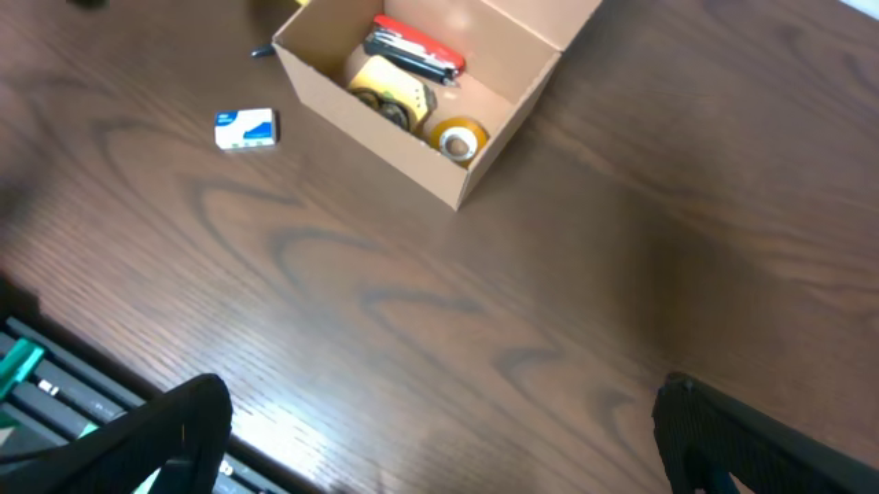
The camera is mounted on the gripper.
(1) how far in front of the tool tip is the box lid, along the approach
Solution: 340mm
(2) What's the planar correction from the current tool axis to the box lid?
Solution: right by 96mm / up by 89mm
